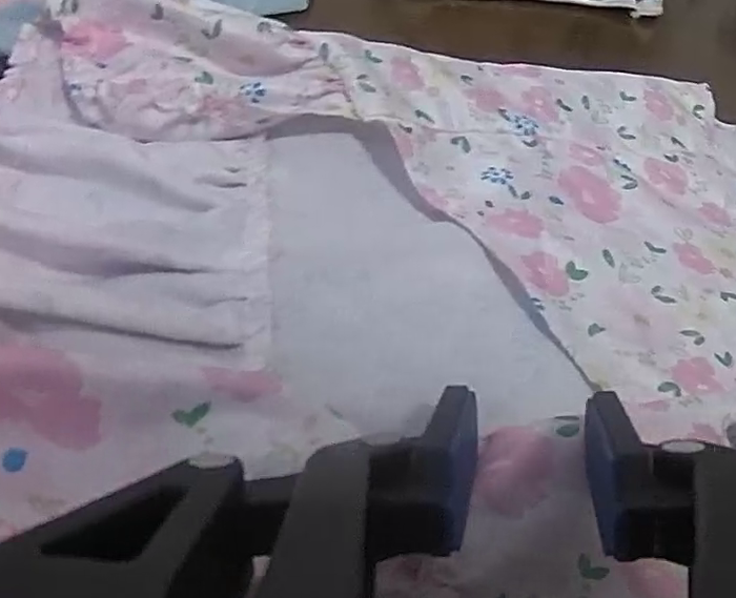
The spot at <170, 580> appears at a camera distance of 72 millimeters.
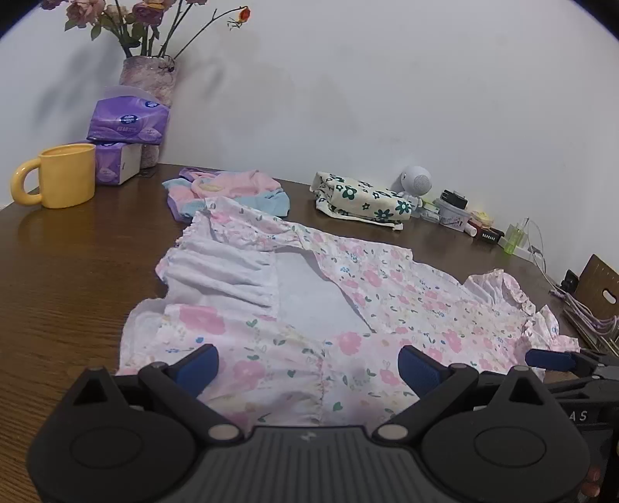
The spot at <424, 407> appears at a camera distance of 69 millimeters.
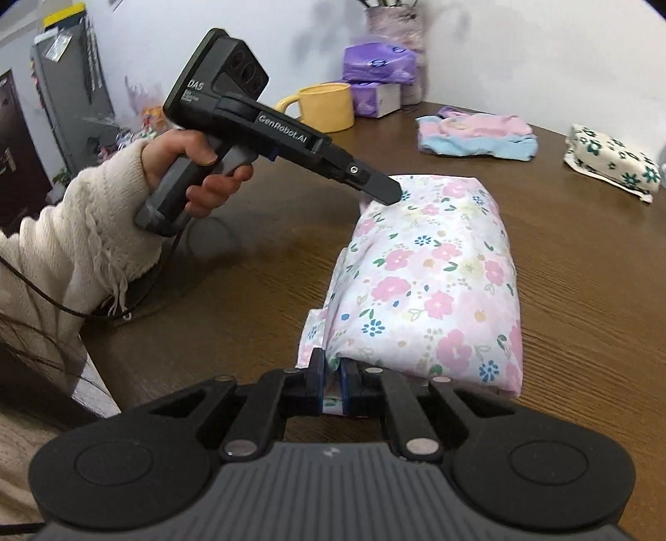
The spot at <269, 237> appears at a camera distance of 294 millimeters.
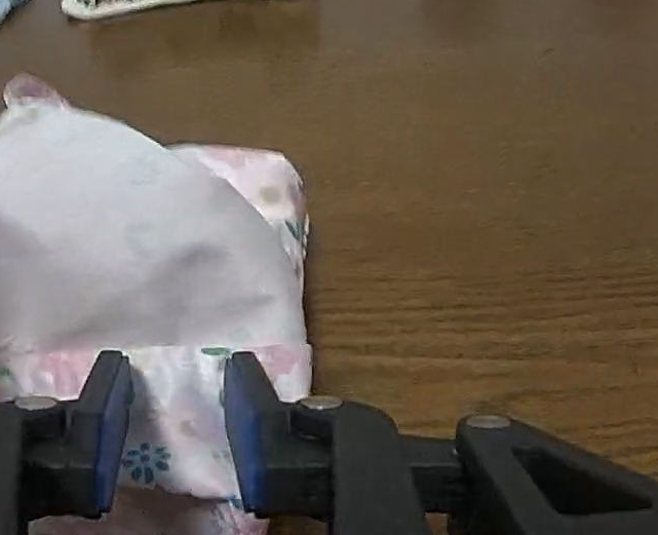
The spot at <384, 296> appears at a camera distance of 241 millimeters.
